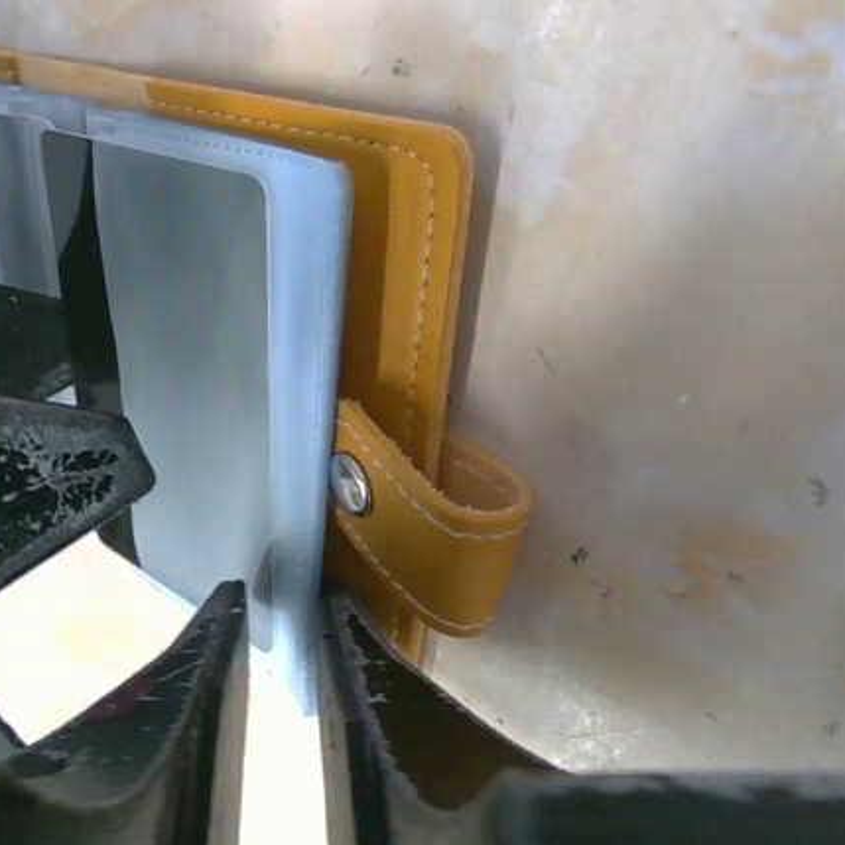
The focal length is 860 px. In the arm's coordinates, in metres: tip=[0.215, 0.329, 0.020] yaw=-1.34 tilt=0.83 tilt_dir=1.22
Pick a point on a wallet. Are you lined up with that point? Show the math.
Wallet: at (420, 556)
Where the gripper would land, going straight down: (285, 595)
Offset right in the image ≈ 0.031 m
Offset up in the image ≈ 0.024 m
Image right, in the arm's axes = (cos(yaw), sin(yaw)) = (cos(-1.34), sin(-1.34)) = (0.229, -0.973)
Image up, in the arm's axes = (-sin(yaw), cos(yaw)) = (0.973, 0.229)
Move = offset right × image right + offset up × image up = 0.031 × (0.229, -0.973) + 0.024 × (0.973, 0.229) = (0.030, -0.025) m
New position = tip + move = (0.215, 0.329) + (0.030, -0.025) = (0.245, 0.304) m
Distance to move = √(0.030² + (-0.025)²) = 0.039 m
Lined up (within 0.02 m)? 0.039 ≥ 0.02, so no
